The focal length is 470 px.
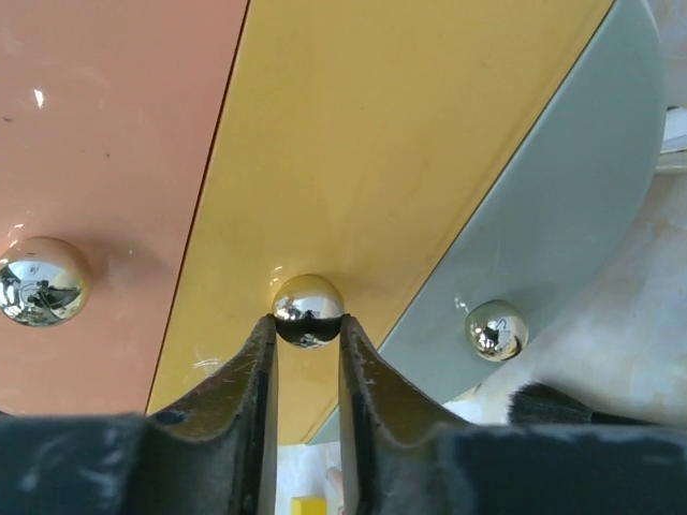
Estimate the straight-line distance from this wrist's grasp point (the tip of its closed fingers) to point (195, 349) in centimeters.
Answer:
4.0

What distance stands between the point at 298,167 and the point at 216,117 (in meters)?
0.023

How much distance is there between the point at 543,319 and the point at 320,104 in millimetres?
137

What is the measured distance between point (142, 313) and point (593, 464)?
5.09 inches

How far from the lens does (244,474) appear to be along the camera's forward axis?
60mm

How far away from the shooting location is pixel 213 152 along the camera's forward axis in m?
0.108

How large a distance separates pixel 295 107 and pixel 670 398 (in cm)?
17.3

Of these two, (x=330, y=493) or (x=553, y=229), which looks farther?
(x=330, y=493)

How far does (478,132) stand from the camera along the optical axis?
121 mm

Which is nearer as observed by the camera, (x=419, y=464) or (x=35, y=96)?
(x=419, y=464)

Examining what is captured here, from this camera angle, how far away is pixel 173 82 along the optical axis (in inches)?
3.80

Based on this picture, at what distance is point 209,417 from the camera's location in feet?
0.234

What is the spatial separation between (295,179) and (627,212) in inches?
4.67

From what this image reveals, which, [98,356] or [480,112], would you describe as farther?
[98,356]

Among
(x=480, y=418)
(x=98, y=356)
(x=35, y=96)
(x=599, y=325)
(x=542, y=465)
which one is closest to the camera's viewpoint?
(x=542, y=465)

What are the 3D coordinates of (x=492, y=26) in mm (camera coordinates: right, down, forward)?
(33, -51, 104)

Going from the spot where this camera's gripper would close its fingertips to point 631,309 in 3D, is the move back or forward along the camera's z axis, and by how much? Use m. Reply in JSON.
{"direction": "forward", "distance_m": 0.044}

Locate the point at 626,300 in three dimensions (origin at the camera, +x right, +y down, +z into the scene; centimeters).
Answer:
(11.7, 1.8, 19.5)

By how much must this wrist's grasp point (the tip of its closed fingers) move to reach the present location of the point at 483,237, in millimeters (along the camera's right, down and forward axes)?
(54, -28, 0)

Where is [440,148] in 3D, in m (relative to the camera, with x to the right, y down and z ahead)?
(0.025, -0.028, 0.121)

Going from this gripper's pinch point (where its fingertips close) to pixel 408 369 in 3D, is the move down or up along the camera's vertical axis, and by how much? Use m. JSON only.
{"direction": "down", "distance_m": 0.024}

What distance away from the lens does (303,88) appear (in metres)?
0.103

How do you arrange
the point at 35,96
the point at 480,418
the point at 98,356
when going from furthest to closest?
the point at 480,418 → the point at 98,356 → the point at 35,96

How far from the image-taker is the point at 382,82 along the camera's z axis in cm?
10.6

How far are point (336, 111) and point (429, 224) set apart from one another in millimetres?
47

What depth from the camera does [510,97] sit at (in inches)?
4.58

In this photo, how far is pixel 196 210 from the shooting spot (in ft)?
0.385
